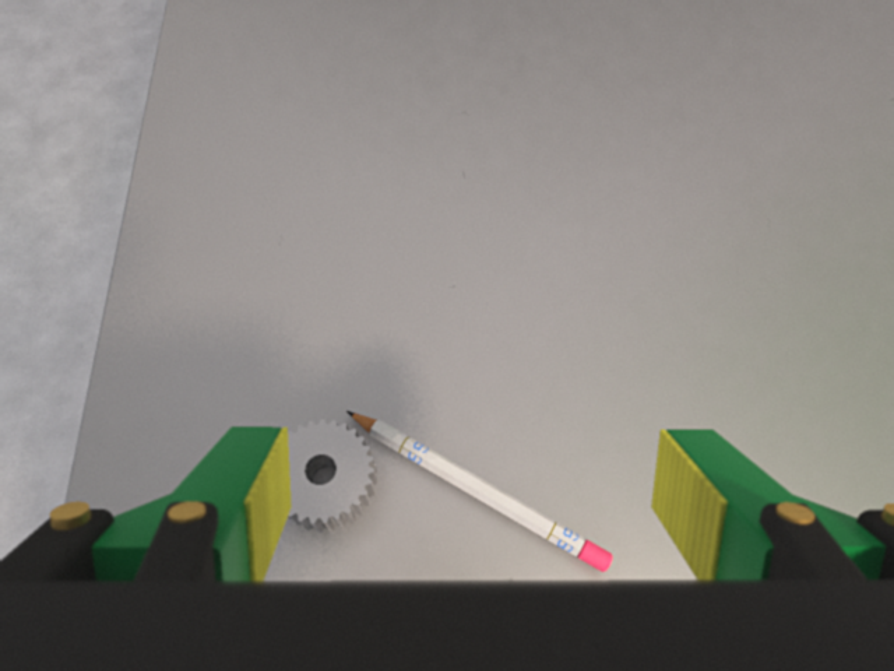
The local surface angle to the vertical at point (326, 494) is 90°.
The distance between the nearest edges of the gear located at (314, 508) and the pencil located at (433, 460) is 0.4 cm.
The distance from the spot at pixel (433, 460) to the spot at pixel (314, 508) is 4.9 cm.
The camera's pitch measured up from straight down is 27°.
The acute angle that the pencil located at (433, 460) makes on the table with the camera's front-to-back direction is 62°.
